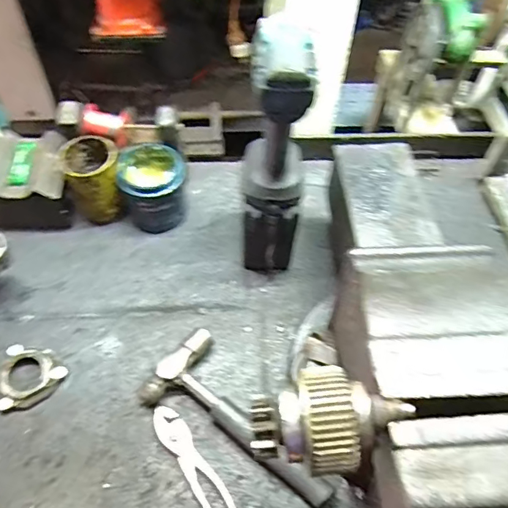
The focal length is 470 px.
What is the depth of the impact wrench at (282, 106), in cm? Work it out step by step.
Opposite edges: (287, 14), (267, 270)
Real span across the view ~ 31.5 cm
Span in pixels = sqrt((287 - 267)**2 + (270 - 14)**2) = 257 px
Depth = focal length * real span / span in pixels = 470 * 31.5 / 257 = 57.6 cm
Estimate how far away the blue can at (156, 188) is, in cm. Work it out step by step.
Opposite edges: (152, 143), (153, 234)
Real span across the view ~ 13.8 cm
Span in pixels = sqrt((153 - 152)**2 + (234 - 143)**2) = 91 px
Depth = focal length * real span / span in pixels = 470 * 13.8 / 91 = 71.3 cm
